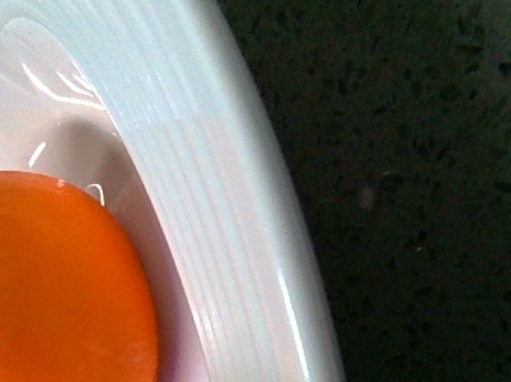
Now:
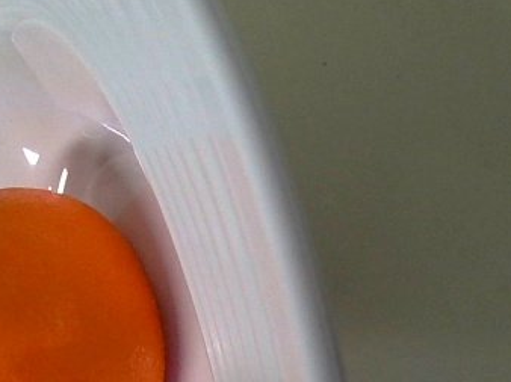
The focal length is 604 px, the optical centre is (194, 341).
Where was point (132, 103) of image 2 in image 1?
moved
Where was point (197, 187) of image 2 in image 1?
moved
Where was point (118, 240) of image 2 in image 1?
moved
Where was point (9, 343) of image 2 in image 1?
moved
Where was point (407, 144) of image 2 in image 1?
out of view
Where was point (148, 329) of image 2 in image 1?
moved
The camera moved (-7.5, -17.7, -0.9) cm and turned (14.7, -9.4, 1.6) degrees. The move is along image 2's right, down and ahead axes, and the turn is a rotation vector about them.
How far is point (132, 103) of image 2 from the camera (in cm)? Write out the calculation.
Same point in image 1: it moved, so can't triangulate
Depth ≈ 7.2 cm
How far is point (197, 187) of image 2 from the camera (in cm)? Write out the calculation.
Same point in image 1: it moved, so can't triangulate
Depth ≈ 6.5 cm
